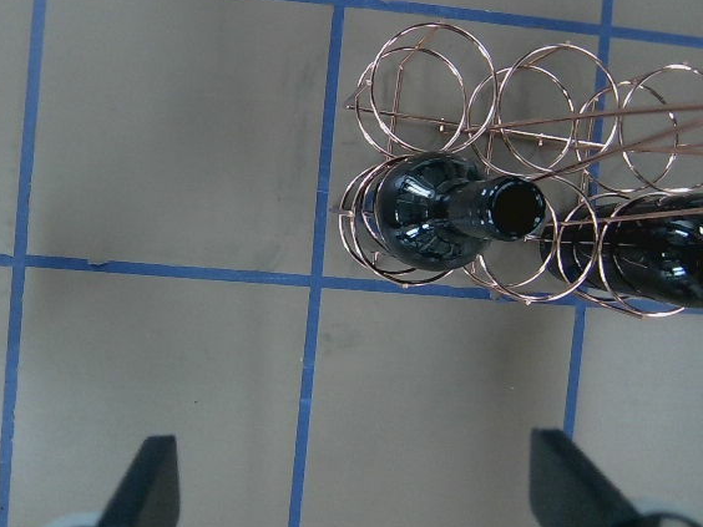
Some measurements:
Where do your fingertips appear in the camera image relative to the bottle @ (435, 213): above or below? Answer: Below
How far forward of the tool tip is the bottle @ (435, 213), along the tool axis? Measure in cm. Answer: 15.9 cm
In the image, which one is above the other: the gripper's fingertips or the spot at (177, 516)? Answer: The gripper's fingertips
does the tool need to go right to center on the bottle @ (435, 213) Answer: Yes
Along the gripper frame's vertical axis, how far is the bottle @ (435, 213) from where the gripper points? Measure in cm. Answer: 5.0 cm up
